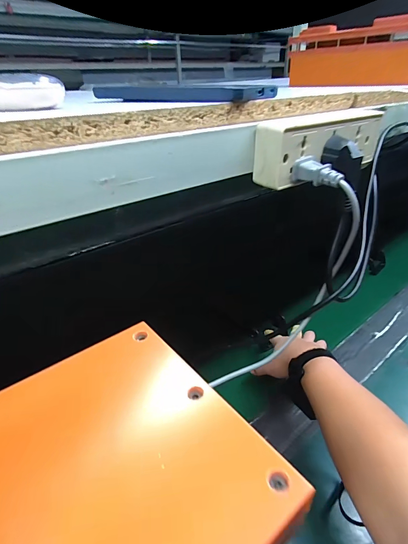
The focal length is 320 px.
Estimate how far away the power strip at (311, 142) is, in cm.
32.0
